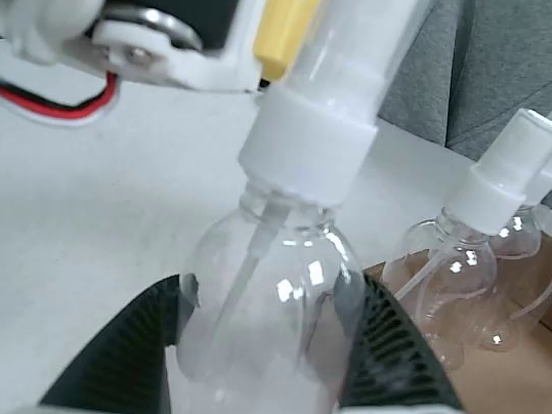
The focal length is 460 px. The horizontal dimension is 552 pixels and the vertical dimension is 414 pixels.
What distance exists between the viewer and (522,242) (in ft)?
0.689

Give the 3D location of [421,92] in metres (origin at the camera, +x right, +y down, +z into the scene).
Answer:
(0.150, -0.118, 0.482)

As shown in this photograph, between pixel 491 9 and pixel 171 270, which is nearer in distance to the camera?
pixel 171 270

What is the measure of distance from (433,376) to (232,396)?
0.051 metres

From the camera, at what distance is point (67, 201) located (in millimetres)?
318

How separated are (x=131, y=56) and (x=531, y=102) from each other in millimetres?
411

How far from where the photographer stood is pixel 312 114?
88 mm

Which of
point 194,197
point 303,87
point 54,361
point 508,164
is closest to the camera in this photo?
point 303,87

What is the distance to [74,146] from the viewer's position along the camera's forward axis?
37.8 centimetres

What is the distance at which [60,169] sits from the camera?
347 mm

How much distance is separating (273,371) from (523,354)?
220mm

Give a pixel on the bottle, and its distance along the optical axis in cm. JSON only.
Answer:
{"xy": [271, 320], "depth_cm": 10.6}

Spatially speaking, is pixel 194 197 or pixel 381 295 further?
pixel 194 197

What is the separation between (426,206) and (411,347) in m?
0.311

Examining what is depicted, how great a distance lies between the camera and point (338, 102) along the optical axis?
0.292 feet

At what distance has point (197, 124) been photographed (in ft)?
1.463

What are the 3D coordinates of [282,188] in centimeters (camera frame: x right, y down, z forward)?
(0.1, -0.4, 9.3)

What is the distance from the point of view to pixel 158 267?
28.0 centimetres
